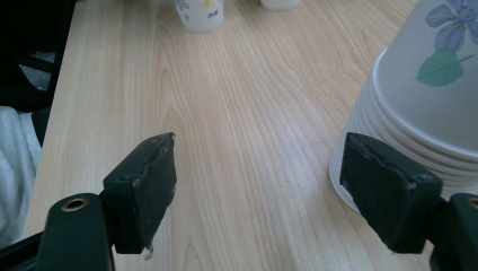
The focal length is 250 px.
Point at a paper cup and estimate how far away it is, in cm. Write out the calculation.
Location: (201, 12)
Opposite edges: (179, 16), (222, 16)
Size in the image = 222 - 179 = 43 px
Real size ≈ 5.1 cm
Distance from the camera = focal length × real size / size in the image = 250 × 5.1 / 43 = 29.7 cm
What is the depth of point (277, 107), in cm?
22.7
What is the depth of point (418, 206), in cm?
6.5
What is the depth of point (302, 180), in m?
0.19
